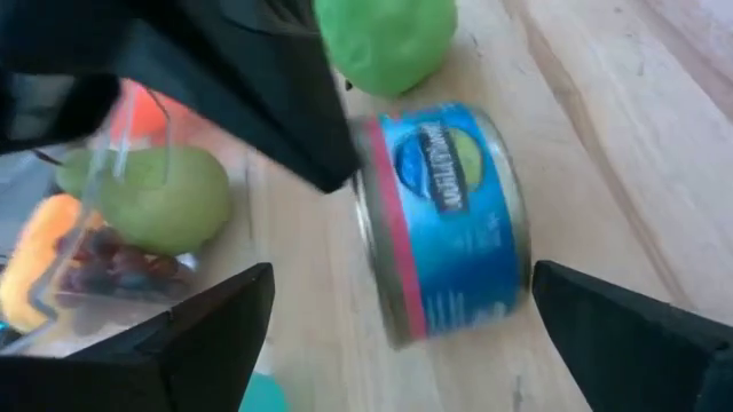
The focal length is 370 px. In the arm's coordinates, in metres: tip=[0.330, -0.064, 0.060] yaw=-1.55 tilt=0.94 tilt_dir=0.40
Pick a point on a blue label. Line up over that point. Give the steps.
Blue label: at (446, 218)
Going straight down, the gripper lands at: (403, 274)
Error right in the image ≈ 0.016 m
Error up in the image ≈ 0.011 m
Image right, in the arm's axes = (cos(yaw), sin(yaw)) = (cos(-1.55), sin(-1.55)) = (0.021, -1.000)
Image up, in the arm's axes = (-sin(yaw), cos(yaw)) = (1.000, 0.021)
Move = error right * image right + error up * image up = 0.016 * (0.021, -1.000) + 0.011 * (1.000, 0.021) = (0.011, -0.016) m
Target = tip + move = (0.330, -0.064) + (0.011, -0.016) = (0.341, -0.080) m
Length of the move = sqrt(0.011^2 + (-0.016)^2) = 0.019 m
Already lined up (within 0.02 m)? 0.019 < 0.02, so yes
